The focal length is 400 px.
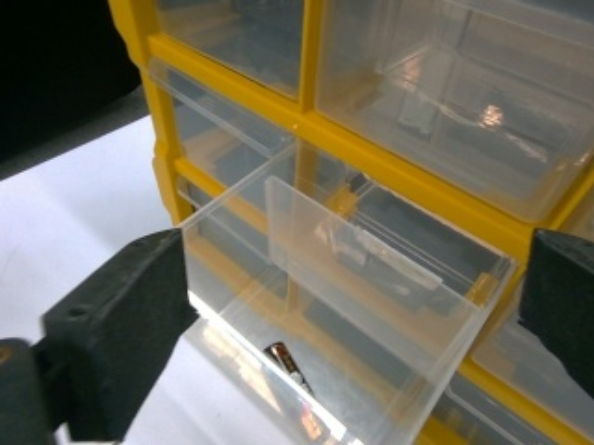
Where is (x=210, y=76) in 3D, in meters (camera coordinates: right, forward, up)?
(-0.048, 0.229, 0.082)

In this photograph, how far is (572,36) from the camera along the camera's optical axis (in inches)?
4.26

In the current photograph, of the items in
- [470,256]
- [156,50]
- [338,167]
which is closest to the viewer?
[470,256]

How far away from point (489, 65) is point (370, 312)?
124 millimetres

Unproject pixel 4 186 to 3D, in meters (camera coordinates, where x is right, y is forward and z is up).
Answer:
(-0.320, 0.458, 0.040)

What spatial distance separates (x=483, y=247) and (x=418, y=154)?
0.05 meters

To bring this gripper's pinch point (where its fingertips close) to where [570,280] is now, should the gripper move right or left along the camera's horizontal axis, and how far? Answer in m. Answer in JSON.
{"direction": "right", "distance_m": 0.041}

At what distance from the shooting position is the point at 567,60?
11.5cm

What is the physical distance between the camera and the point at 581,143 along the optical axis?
0.410 feet

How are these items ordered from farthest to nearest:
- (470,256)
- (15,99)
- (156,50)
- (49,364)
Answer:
(15,99) → (156,50) → (470,256) → (49,364)

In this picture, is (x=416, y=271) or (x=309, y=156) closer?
(x=416, y=271)

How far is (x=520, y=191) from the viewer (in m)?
0.15

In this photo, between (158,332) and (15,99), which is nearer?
(158,332)

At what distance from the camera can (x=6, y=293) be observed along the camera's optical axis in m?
0.37

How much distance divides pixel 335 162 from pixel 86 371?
0.16 metres

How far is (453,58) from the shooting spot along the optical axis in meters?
0.14

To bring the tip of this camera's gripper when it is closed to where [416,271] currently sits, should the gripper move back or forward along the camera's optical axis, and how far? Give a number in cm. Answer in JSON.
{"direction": "forward", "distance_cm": 5.3}

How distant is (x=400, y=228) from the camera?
207 mm

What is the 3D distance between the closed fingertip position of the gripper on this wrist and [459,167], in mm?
78

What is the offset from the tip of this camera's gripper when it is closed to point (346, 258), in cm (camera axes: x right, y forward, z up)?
(0.9, 7.9, -1.1)

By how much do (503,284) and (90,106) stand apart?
54.72 inches

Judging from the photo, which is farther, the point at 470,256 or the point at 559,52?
the point at 470,256

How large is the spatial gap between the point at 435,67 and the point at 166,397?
29.6cm

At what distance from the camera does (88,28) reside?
3.607 feet

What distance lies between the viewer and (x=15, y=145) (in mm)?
1157

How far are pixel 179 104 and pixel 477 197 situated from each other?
0.20m

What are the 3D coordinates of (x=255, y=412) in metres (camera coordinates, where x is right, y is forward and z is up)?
(-0.031, 0.307, -0.144)
